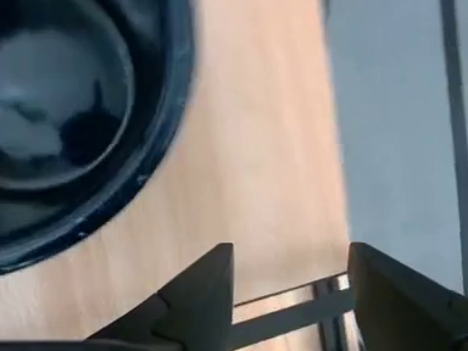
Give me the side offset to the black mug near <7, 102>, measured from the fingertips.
Left: 4.3 in
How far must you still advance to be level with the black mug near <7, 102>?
Approx. 2.3 in
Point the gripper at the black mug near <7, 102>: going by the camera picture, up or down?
Up
